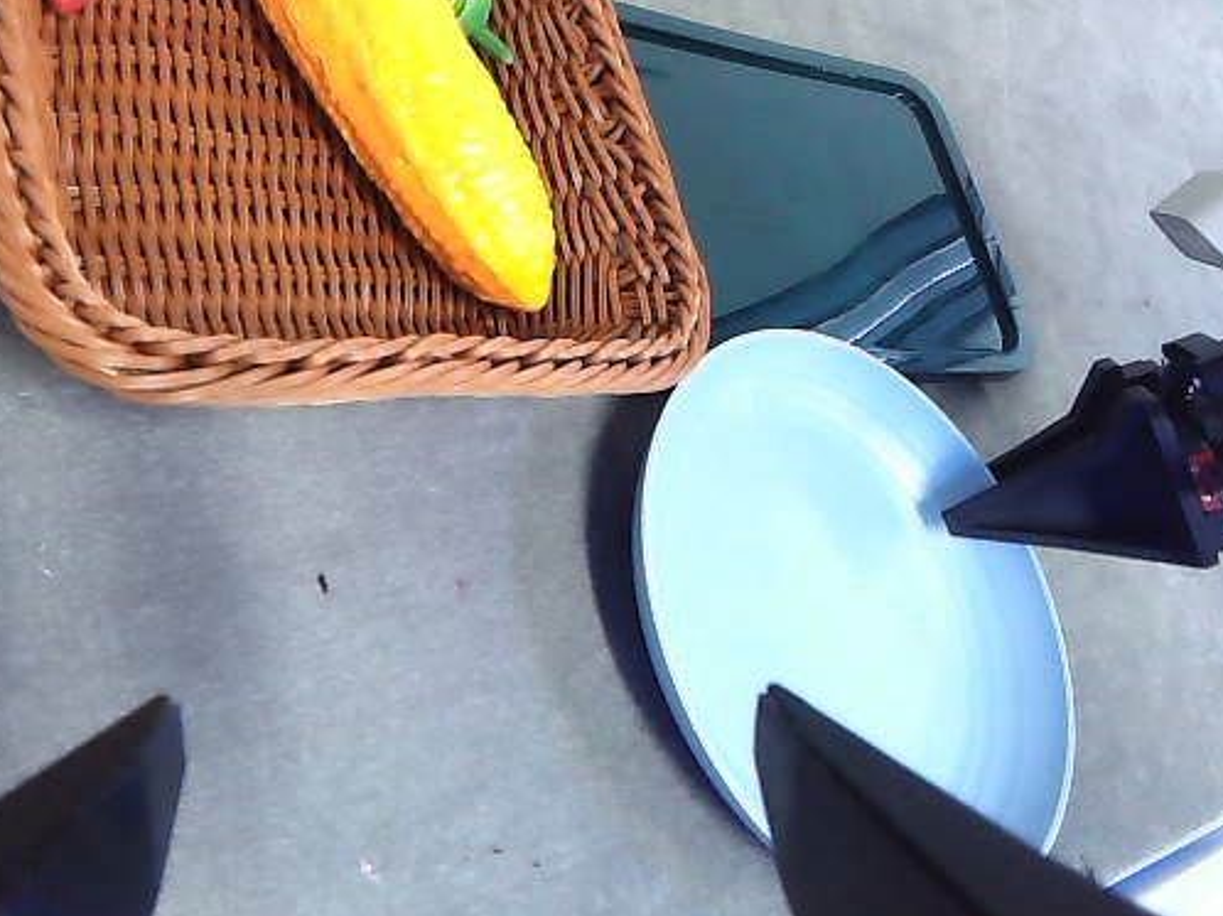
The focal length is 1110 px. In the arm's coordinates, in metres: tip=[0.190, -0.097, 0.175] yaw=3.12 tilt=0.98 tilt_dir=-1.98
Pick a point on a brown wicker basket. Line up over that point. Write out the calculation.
Brown wicker basket: at (379, 364)
Going straight down, the gripper lands at: (119, 912)
Offset right in the picture ≈ 0.025 m
Offset up in the picture ≈ 0.113 m
Picture right, in the arm's axes = (cos(yaw), sin(yaw)) = (cos(3.12), sin(3.12)) = (-1.000, 0.022)
Picture up, in the arm's axes = (-sin(yaw), cos(yaw)) = (-0.022, -1.000)
Move = offset right × picture right + offset up × picture up = 0.025 × (-1.000, 0.022) + 0.113 × (-0.022, -1.000) = (-0.027, -0.112) m
Target = tip + move = (0.190, -0.097) + (-0.027, -0.112) = (0.163, -0.209) m
Length of the move = √((-0.027)² + (-0.112)²) = 0.115 m
Already lined up (within 0.02 m)? 0.115 ≥ 0.02, so no
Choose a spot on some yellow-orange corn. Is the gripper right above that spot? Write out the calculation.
Yellow-orange corn: at (403, 72)
Going straight down, the gripper lands at: (119, 912)
Offset right in the picture ≈ 0.028 m
Offset up in the picture ≈ 0.212 m
Picture right, in the arm's axes = (cos(yaw), sin(yaw)) = (cos(3.12), sin(3.12)) = (-1.000, 0.022)
Picture up, in the arm's axes = (-sin(yaw), cos(yaw)) = (-0.022, -1.000)
Move = offset right × picture right + offset up × picture up = 0.028 × (-1.000, 0.022) + 0.212 × (-0.022, -1.000) = (-0.033, -0.211) m
Target = tip + move = (0.190, -0.097) + (-0.033, -0.211) = (0.157, -0.308) m
Length of the move = √((-0.033)² + (-0.211)²) = 0.214 m
Lined up (within 0.02 m)? 0.214 ≥ 0.02, so no
